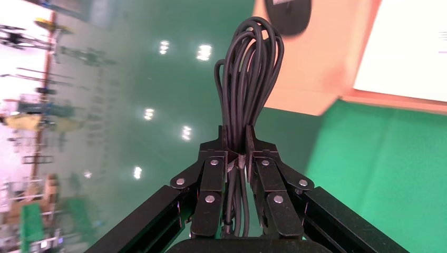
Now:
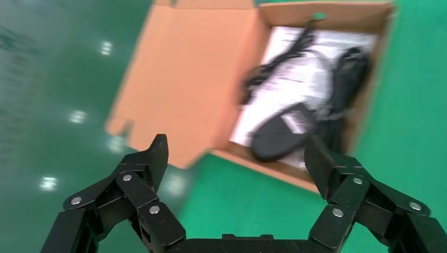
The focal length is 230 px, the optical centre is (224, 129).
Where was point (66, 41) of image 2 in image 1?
[171, 35]
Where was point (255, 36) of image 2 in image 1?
out of view
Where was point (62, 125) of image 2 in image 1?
[184, 103]
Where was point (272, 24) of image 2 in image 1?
out of view
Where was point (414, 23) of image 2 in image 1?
out of view
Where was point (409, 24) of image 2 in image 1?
out of view
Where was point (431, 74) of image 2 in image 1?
out of view
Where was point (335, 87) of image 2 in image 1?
out of view
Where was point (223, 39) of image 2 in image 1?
out of view
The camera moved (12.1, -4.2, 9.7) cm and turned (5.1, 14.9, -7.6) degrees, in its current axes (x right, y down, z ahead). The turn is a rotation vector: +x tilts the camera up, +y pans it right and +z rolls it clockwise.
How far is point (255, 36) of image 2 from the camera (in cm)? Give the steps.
In image 1: out of view, so can't triangulate
Depth by eye ≈ 35.1 cm
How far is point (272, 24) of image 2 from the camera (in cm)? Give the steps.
In image 1: out of view, so can't triangulate
Depth by eye ≈ 36.8 cm
